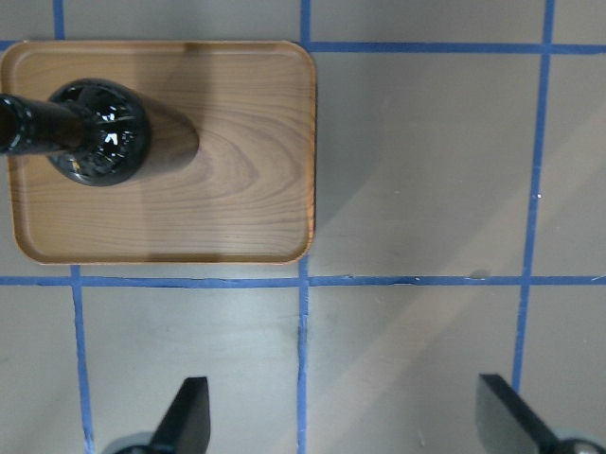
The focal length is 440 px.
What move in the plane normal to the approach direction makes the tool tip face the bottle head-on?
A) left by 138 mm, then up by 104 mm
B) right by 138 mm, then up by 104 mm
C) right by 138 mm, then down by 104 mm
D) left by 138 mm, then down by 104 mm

A

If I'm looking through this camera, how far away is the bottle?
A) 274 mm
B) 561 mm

A

